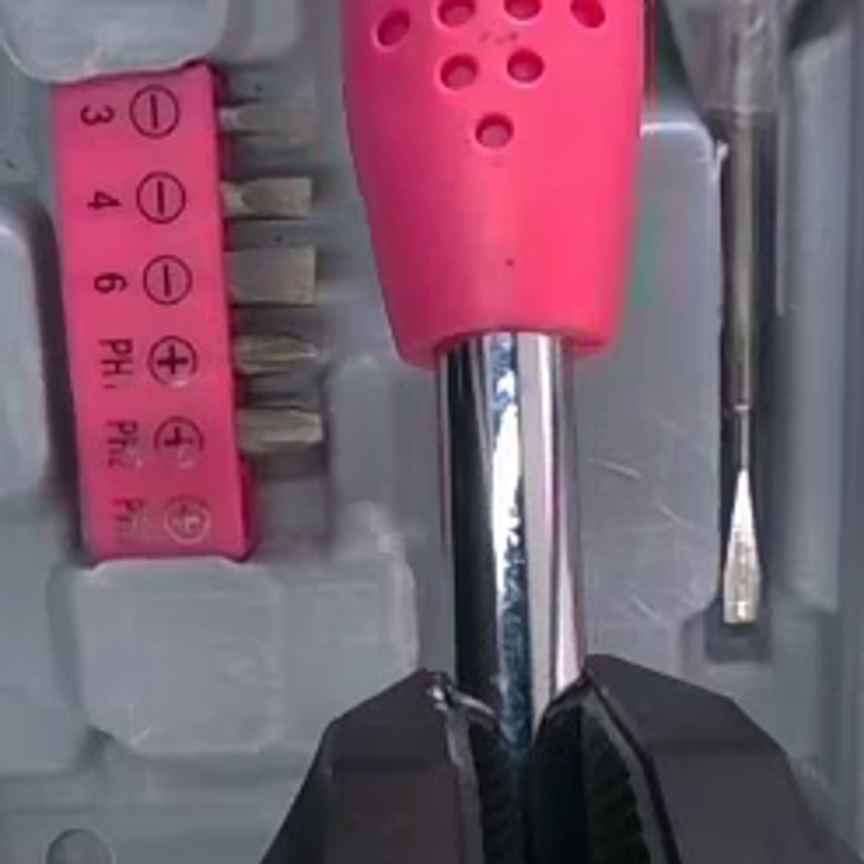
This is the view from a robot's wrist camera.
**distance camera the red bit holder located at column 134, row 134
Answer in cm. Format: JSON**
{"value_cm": 13.1}

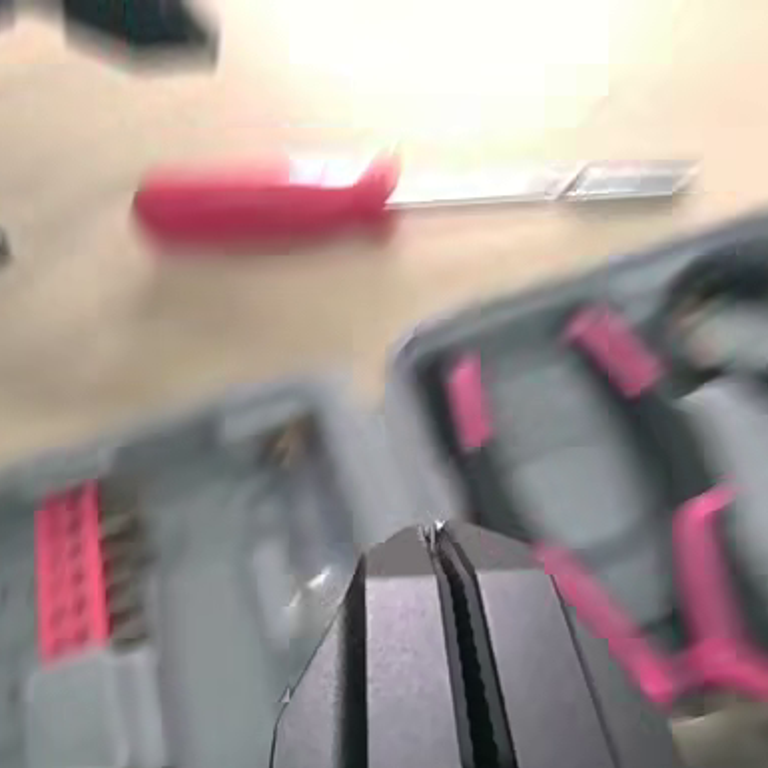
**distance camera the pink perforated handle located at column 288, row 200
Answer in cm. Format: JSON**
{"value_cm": 25.2}

